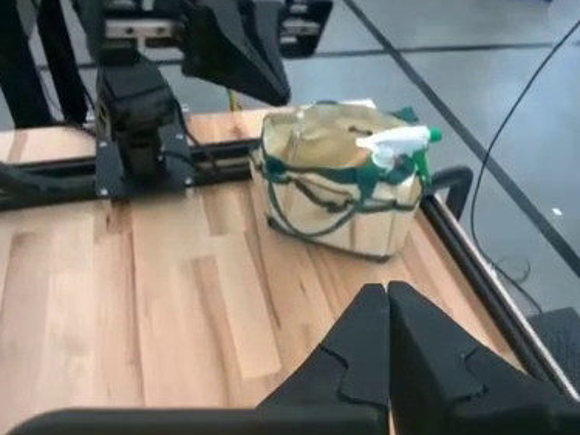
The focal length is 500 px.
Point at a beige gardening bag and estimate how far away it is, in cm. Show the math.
Position in the image: (339, 186)
Edges: (257, 150), (422, 197)
Apparent span = sqrt((422 - 257)**2 + (197 - 150)**2) = 172 px
Physical span ~ 19.3 cm
Distance = focal length * physical span / apparent span = 500 * 19.3 / 172 = 56.1 cm
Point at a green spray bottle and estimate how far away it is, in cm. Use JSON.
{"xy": [404, 141], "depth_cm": 55.6}
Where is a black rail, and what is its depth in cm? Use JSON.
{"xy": [497, 308], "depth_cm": 58.8}
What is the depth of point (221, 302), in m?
0.566
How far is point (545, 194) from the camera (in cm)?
220.8
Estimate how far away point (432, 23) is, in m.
3.496
